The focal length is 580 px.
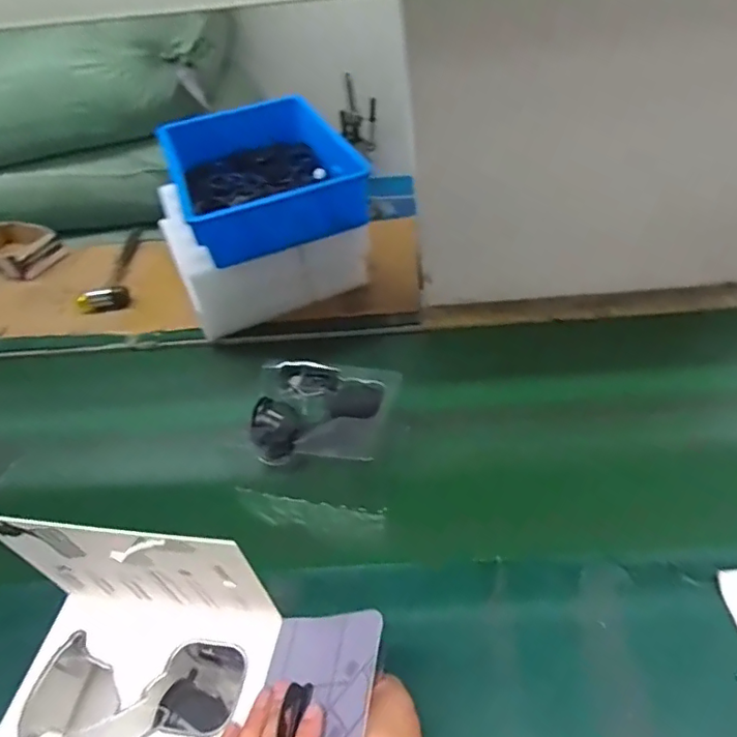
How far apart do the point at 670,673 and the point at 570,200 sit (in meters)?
0.575

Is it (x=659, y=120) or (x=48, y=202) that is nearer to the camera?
(x=659, y=120)

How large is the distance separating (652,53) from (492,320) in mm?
417

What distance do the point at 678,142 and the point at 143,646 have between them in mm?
819

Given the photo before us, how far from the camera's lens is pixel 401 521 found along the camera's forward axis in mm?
783

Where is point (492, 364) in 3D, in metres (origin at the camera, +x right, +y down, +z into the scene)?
(0.189, -0.006, 0.865)

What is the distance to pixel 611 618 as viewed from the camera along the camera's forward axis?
54.5cm

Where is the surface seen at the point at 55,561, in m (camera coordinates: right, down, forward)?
(-0.244, 0.151, 0.479)

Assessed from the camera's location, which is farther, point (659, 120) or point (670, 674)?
point (659, 120)

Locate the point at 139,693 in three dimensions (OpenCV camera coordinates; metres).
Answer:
(-0.179, 0.255, 0.480)

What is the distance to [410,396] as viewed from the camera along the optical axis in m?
0.826

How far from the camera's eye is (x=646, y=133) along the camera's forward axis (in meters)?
0.721

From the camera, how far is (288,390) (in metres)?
0.766

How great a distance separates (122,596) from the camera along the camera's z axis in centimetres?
52.4

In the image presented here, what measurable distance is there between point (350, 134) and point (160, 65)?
3.833 ft

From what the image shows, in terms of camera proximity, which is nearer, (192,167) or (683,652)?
(683,652)

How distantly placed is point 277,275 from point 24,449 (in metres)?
0.427

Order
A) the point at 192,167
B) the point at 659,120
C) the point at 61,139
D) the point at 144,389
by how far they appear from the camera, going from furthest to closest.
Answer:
the point at 61,139
the point at 192,167
the point at 144,389
the point at 659,120

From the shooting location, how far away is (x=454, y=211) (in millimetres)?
797

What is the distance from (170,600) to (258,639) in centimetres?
8.7

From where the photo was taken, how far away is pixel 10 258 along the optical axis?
119.0 centimetres

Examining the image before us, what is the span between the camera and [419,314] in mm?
923

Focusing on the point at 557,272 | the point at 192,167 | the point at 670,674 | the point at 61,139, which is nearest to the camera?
the point at 670,674
